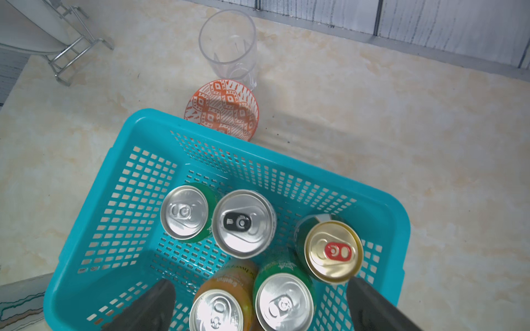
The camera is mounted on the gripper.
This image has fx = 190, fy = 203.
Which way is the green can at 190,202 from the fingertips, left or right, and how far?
8 cm left
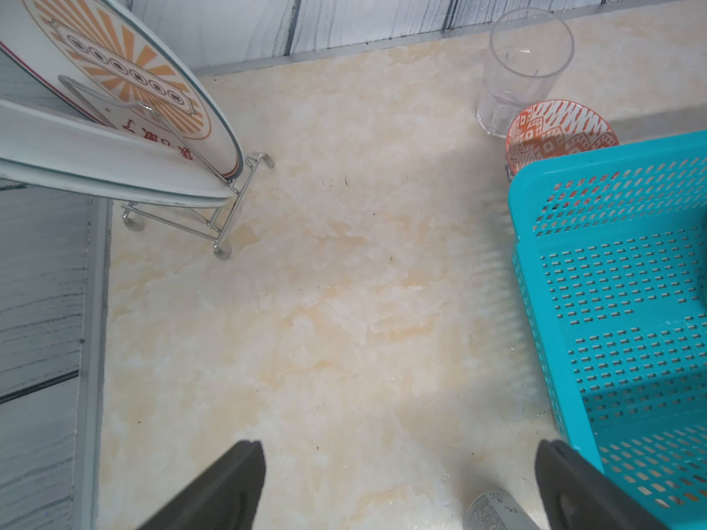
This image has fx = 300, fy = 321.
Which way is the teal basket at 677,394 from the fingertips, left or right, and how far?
28 cm right
